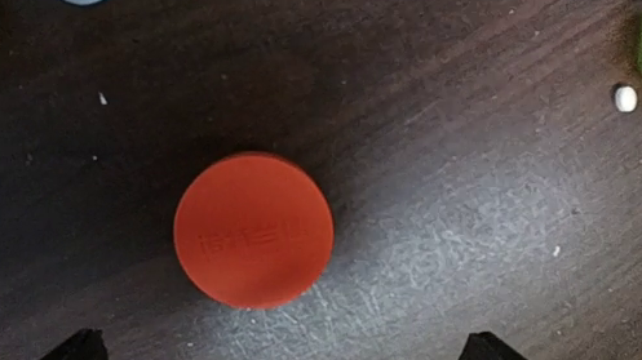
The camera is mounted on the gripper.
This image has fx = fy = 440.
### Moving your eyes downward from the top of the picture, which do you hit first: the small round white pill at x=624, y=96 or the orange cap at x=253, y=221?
The small round white pill

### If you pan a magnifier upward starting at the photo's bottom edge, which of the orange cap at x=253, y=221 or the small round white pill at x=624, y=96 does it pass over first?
The orange cap

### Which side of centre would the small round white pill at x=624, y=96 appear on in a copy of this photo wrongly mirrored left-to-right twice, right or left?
Right

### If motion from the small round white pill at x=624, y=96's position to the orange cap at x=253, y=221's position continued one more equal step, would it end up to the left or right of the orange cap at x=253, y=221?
Left

